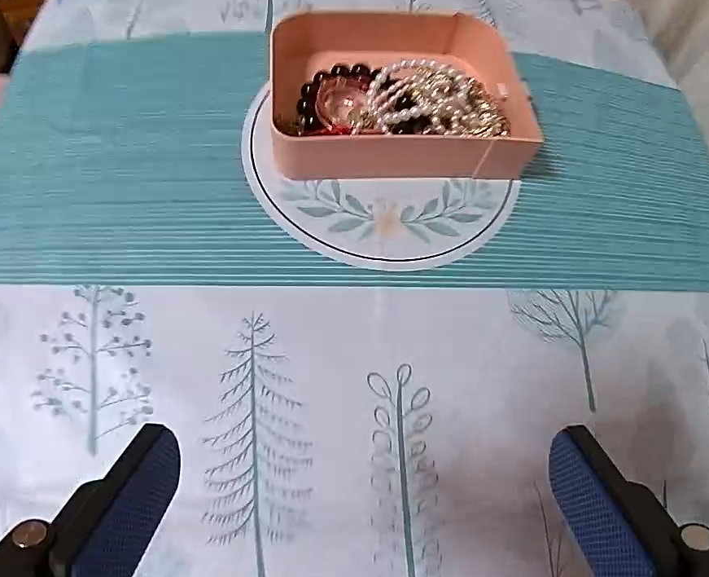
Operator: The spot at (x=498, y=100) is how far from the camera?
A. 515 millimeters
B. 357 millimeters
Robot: B. 357 millimeters
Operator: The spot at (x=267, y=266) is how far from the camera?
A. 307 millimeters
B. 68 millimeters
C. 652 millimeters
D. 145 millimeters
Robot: A. 307 millimeters
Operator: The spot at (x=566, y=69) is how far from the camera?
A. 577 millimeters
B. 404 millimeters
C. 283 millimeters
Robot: B. 404 millimeters
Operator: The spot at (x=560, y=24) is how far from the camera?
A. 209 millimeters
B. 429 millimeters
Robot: B. 429 millimeters
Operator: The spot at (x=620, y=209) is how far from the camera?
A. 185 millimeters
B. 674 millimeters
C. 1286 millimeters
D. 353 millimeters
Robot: D. 353 millimeters
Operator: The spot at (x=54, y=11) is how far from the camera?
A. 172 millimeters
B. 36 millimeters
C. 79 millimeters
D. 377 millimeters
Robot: D. 377 millimeters
